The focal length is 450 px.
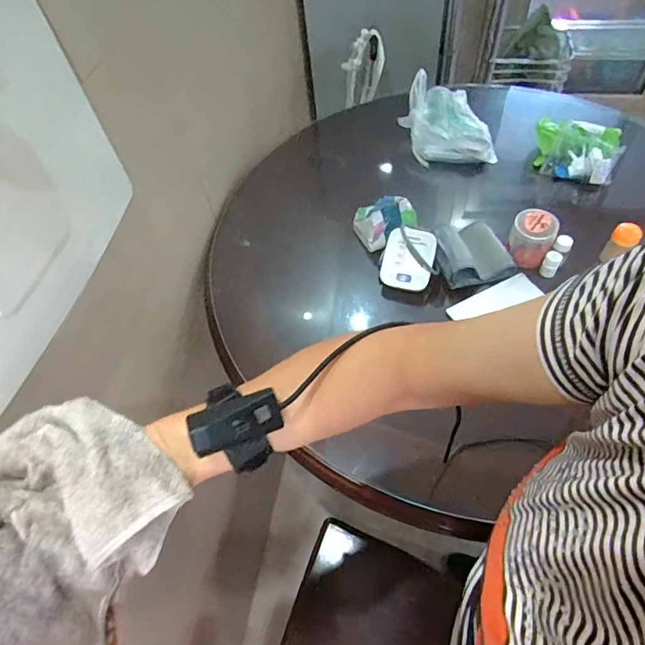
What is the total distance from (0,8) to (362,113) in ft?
3.362

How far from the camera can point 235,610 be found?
1.382 m

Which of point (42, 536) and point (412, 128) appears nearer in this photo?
point (42, 536)

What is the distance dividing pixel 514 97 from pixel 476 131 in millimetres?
300

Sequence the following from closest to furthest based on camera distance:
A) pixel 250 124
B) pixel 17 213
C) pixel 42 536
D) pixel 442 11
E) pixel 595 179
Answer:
1. pixel 42 536
2. pixel 17 213
3. pixel 595 179
4. pixel 442 11
5. pixel 250 124

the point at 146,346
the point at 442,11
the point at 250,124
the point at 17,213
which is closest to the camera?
the point at 17,213

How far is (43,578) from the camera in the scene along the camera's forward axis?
314mm

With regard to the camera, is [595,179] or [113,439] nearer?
[113,439]

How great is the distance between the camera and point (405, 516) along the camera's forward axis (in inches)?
29.29

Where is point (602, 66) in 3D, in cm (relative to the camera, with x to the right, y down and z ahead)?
(134.6, -123.7, 210.1)

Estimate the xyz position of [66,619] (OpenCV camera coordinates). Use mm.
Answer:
(-182, 211, 328)

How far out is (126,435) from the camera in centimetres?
35.9

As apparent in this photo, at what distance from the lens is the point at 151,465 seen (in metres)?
0.357

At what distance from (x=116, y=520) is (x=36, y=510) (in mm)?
58

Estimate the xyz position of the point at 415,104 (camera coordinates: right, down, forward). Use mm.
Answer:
(250, -585, 1182)

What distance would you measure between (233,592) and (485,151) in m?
1.463

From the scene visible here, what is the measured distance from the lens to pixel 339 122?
1203 mm

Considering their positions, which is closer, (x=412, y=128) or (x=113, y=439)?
(x=113, y=439)

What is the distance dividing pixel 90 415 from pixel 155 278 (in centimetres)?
60.0

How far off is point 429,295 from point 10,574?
0.820m

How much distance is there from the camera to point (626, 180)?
3.480ft

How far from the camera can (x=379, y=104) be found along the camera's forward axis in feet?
4.146

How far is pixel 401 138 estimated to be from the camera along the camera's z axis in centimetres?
117.1
